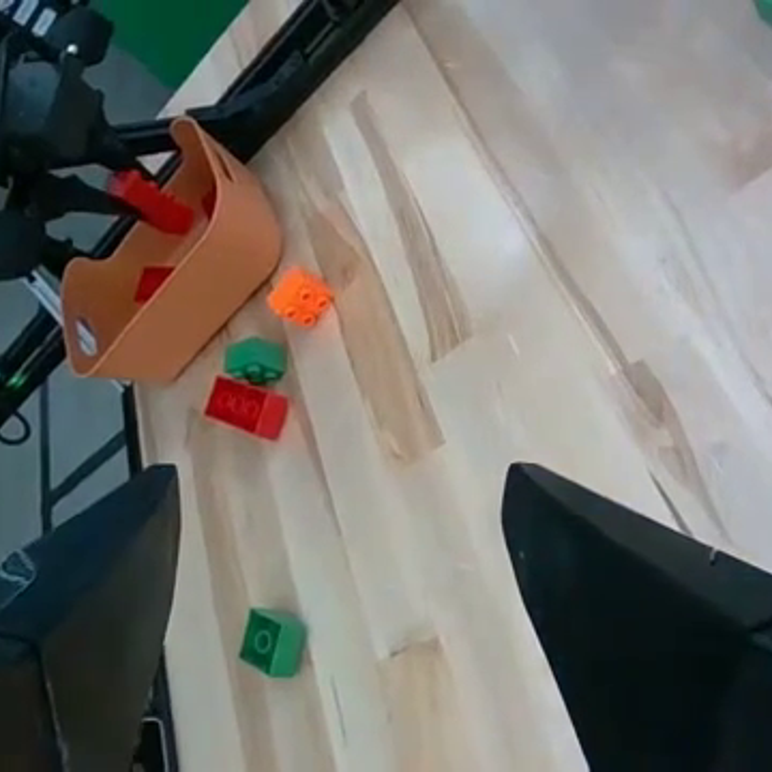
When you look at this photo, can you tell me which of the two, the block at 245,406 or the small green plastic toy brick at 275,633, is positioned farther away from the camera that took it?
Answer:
Ranking the block at 245,406 and the small green plastic toy brick at 275,633 by depth, the farther comes out as the block.
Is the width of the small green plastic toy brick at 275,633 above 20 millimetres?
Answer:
yes
